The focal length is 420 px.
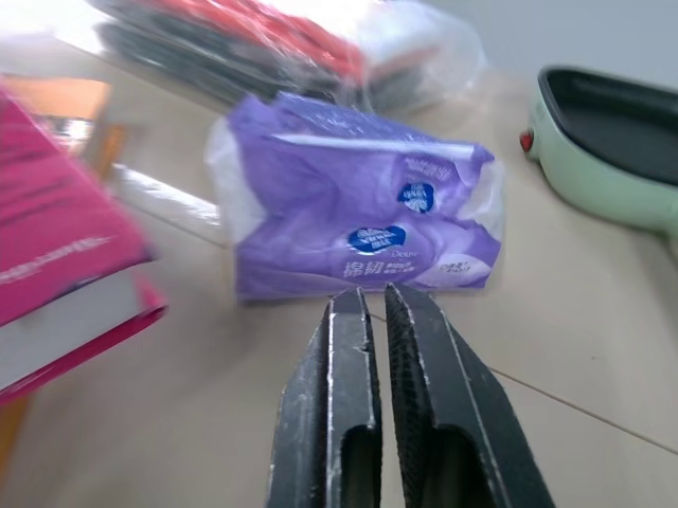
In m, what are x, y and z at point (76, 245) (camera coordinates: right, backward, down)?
(-0.074, -0.119, -0.003)

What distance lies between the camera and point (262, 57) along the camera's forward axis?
0.250 m

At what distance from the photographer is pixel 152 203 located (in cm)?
22.1

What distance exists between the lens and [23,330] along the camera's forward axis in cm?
11.5

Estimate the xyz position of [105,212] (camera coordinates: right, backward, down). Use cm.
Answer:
(-7.2, -13.0, -1.3)

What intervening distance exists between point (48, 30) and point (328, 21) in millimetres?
240

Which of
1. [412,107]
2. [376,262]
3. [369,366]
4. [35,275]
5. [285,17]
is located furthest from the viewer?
[412,107]

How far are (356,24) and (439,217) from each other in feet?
0.498

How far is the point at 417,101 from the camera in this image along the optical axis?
338mm

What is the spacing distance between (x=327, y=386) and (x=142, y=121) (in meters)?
0.270

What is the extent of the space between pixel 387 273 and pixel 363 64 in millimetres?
140

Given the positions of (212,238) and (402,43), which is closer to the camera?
(212,238)

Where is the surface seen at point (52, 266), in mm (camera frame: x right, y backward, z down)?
(-77, -113, 3)

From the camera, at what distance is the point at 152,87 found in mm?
304

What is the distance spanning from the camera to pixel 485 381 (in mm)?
64

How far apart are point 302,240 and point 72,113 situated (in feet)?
0.500

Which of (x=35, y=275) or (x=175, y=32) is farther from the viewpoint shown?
(x=175, y=32)

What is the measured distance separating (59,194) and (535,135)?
0.309m

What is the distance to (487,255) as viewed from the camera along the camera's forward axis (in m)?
0.221

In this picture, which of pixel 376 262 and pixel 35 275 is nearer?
pixel 35 275

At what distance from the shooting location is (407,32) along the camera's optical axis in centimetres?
30.4

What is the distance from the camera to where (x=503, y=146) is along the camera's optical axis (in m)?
0.339

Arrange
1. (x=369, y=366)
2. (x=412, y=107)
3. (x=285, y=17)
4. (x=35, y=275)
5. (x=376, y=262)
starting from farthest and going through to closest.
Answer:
(x=412, y=107) → (x=285, y=17) → (x=376, y=262) → (x=35, y=275) → (x=369, y=366)
